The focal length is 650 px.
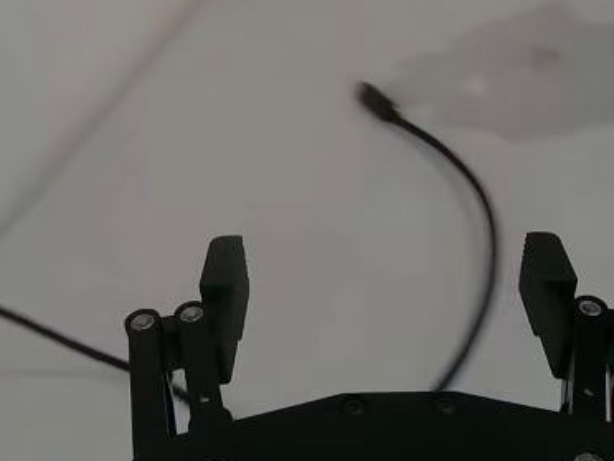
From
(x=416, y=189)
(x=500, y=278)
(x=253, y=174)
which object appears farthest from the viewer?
(x=253, y=174)

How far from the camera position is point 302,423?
0.116 m

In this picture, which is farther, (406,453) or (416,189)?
(416,189)

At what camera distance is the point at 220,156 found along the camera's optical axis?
433 mm

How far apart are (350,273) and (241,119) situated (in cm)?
16.3

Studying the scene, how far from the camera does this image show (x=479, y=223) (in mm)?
324

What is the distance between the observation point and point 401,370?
0.959ft

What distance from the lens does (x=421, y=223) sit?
0.338m

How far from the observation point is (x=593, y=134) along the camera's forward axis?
1.073 ft

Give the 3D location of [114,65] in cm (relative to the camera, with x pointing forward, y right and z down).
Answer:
(51.9, -15.2, -13.1)

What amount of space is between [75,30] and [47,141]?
84 mm

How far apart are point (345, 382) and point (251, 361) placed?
0.052 metres

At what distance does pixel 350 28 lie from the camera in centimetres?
46.5

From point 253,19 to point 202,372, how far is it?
425 mm

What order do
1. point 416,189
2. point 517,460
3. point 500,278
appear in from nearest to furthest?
1. point 517,460
2. point 500,278
3. point 416,189

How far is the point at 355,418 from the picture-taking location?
0.116 metres

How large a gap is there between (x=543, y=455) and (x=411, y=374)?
18.6 centimetres

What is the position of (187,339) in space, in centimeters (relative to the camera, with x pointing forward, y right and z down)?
(15.1, -2.6, 2.4)

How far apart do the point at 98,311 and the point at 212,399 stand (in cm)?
27.5

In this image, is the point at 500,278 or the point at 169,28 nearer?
the point at 500,278

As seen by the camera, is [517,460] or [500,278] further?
[500,278]

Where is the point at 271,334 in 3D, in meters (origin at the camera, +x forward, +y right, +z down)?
(0.332, -0.017, 0.051)

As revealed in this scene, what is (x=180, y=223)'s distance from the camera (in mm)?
409
